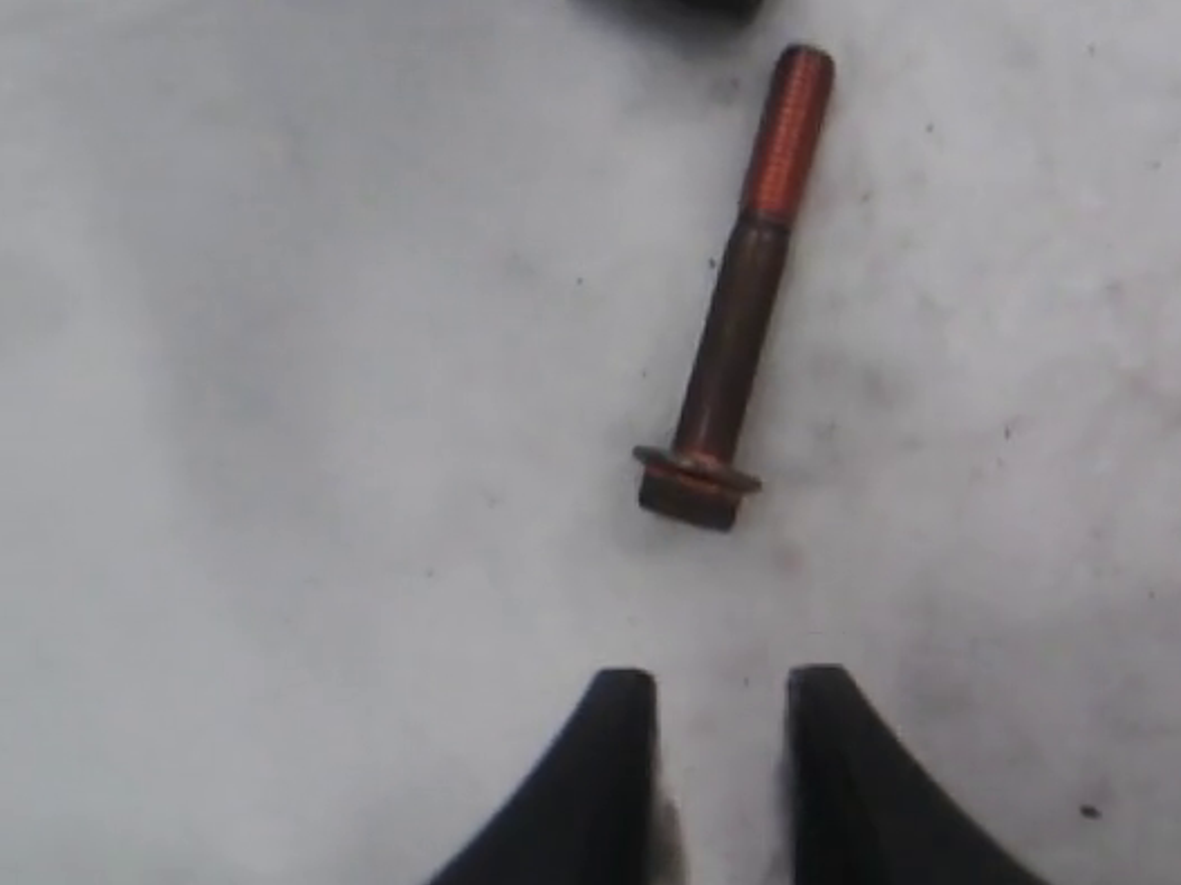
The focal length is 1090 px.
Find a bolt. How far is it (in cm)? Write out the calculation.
Pixel: (695, 485)
Opposite edges: (679, 518), (822, 129)
Span in pixels = sqrt((822 - 679)^2 + (518 - 129)^2) = 414 px
Actual span: about 6.6 cm
Depth = focal length * actual span / span in pixels = 1090 * 6.6 / 414 = 17.4 cm
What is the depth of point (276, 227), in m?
0.182
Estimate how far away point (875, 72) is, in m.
0.175
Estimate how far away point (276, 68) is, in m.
0.181
